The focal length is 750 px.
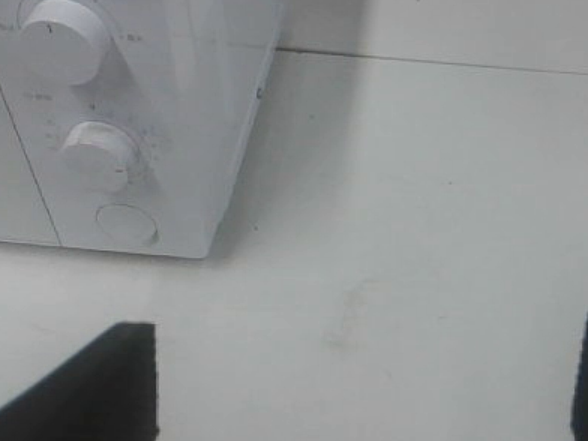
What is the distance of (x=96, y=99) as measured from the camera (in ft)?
1.27

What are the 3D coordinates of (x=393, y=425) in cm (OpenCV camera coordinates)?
(5.5, 11.3, 41.7)

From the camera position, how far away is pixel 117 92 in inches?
15.04

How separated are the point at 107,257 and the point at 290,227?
0.393ft

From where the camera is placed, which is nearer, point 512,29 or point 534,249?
point 534,249

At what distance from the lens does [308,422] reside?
420 mm

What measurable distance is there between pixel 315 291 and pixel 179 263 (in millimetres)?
92

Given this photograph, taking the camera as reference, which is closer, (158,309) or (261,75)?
(158,309)

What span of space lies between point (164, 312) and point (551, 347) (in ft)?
0.77

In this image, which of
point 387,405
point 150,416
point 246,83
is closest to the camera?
point 150,416

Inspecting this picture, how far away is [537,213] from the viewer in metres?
0.51

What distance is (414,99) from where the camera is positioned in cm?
59.8

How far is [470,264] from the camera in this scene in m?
0.49

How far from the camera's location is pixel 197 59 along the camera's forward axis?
1.309 feet

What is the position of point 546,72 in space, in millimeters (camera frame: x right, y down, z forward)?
(215, -126, 618)

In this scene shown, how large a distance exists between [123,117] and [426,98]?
0.939 feet

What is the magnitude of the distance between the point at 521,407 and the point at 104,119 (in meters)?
0.28

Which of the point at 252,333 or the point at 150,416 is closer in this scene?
the point at 150,416

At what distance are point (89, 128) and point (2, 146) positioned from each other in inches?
2.39

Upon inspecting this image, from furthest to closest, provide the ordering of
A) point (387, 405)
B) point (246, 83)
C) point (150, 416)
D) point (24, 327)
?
point (246, 83) → point (24, 327) → point (387, 405) → point (150, 416)

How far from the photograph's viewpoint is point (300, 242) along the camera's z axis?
1.654ft

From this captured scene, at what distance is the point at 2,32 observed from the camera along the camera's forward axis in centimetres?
36.6

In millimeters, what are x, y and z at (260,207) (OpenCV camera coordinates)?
(-23, -9, 527)
